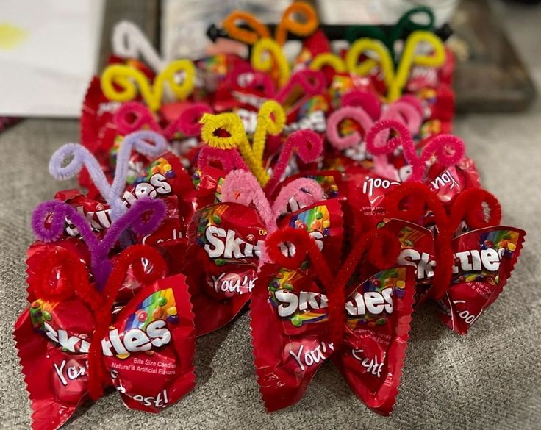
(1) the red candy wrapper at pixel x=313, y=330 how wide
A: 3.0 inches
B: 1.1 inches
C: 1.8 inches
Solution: A
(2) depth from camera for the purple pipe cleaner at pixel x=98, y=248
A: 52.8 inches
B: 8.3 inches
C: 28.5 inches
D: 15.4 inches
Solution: D
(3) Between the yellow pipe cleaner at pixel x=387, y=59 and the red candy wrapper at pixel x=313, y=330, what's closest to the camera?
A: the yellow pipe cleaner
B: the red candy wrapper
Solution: B
